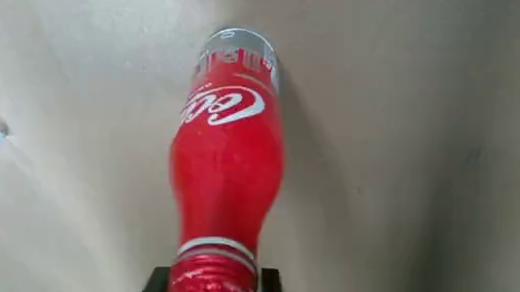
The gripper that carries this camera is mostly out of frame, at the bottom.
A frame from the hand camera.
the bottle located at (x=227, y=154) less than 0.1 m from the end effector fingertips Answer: Yes
